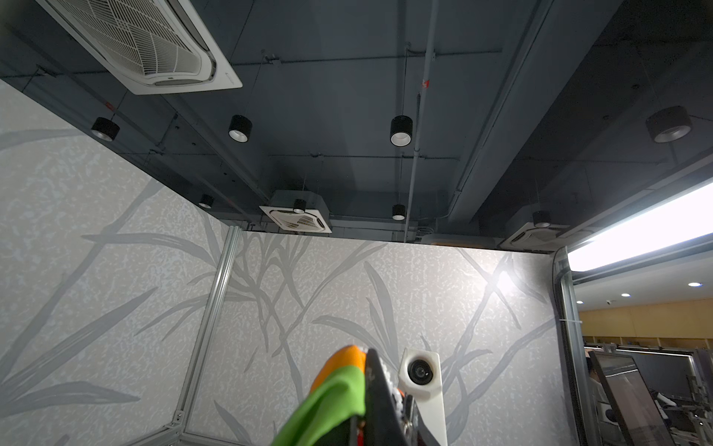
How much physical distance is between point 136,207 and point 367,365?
27.51 inches

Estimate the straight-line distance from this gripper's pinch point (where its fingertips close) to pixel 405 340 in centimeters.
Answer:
69.1

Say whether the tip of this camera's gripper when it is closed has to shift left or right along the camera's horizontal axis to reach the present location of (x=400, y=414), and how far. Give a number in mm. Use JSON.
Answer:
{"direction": "right", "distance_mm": 22}

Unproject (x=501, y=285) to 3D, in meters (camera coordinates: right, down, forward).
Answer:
(0.427, 0.174, 0.731)

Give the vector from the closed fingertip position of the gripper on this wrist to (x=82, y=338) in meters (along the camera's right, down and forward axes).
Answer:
(-0.527, 0.158, 0.389)

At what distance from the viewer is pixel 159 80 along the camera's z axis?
184.2cm

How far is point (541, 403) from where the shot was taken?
62.3 centimetres

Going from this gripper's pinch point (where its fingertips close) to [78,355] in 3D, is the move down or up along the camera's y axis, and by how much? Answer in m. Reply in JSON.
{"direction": "down", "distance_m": 0.187}

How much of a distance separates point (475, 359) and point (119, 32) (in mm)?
2445

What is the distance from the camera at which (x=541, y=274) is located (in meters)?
0.727

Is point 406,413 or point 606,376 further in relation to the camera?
point 606,376

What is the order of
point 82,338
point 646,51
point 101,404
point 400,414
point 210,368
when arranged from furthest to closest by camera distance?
point 646,51 → point 210,368 → point 101,404 → point 82,338 → point 400,414

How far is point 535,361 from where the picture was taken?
2.151ft

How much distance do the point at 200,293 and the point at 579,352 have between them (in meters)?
1.046

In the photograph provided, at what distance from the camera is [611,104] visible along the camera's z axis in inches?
95.94

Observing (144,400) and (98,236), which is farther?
(144,400)

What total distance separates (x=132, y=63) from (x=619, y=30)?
3620 millimetres

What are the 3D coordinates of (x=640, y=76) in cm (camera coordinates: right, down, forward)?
(250.0, -119.2, 218.6)

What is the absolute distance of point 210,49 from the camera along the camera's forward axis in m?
1.595

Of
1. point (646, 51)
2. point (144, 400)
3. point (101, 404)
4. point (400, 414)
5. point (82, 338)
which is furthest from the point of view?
point (646, 51)

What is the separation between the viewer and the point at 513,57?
1.977 meters

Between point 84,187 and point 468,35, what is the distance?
2.629 meters

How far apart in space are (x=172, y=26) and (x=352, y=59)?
1499mm

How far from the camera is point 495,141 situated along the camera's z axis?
2427 mm

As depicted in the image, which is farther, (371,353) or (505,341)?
(505,341)

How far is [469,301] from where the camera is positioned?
728 millimetres

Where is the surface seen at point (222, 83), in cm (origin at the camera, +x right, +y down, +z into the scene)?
(-96.8, -94.5, 182.5)
